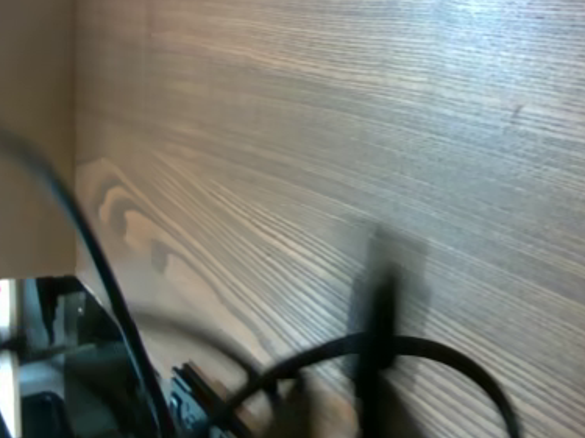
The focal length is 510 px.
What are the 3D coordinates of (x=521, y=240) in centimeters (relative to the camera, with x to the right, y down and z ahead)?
(12.8, 1.2, 27.1)

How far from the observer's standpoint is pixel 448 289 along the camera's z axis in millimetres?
314

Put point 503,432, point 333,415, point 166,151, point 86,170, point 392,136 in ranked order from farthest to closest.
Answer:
point 86,170 → point 166,151 → point 333,415 → point 392,136 → point 503,432

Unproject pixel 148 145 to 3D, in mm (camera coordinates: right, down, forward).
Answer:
(-172, -89, 633)

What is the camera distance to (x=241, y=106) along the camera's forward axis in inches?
18.50

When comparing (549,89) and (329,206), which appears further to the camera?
(329,206)

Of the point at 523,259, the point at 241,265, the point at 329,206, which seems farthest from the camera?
the point at 241,265

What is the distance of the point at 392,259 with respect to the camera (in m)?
0.348

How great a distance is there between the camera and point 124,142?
0.687 metres

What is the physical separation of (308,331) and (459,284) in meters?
0.161

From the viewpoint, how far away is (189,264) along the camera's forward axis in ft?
1.915

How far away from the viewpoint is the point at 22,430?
2.290 m

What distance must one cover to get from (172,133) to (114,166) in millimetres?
184

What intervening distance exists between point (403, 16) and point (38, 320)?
1.455m

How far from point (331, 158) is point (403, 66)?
0.301ft

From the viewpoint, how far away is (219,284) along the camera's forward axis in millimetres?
536

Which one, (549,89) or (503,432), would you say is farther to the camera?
(503,432)

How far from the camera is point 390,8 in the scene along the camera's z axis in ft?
1.067

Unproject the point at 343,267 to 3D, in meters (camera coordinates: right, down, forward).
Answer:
(0.040, 0.037, 0.388)

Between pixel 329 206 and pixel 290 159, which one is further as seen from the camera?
pixel 290 159

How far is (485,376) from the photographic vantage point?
30.0 cm

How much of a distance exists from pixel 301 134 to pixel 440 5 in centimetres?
15.2

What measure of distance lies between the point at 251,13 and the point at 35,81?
0.485 meters
